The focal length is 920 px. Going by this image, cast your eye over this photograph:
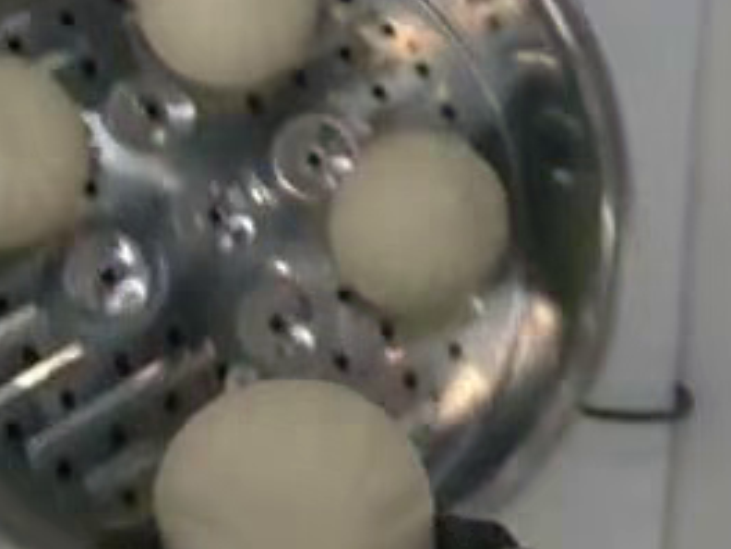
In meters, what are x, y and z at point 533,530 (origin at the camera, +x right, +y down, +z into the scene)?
(0.097, 0.151, 0.541)

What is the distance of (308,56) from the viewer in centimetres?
39.6

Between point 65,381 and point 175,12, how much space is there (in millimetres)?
153

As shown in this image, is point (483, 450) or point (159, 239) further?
point (159, 239)

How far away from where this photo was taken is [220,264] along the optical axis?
37.5 cm

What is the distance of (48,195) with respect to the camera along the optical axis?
0.331m

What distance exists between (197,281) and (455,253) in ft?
0.343

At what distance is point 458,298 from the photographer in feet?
1.212

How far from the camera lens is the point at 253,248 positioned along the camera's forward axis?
38.0 centimetres

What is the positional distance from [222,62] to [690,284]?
1.184ft

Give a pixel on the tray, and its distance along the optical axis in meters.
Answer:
[200,328], 0.367 meters

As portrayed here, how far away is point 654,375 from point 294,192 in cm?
30.3

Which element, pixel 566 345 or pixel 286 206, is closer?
pixel 566 345

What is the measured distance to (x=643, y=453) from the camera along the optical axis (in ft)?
1.877

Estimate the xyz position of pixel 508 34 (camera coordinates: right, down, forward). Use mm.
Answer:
(56, -96, 383)

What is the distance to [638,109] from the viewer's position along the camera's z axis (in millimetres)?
625

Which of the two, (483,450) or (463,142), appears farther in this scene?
(463,142)

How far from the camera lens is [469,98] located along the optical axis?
1.309 ft
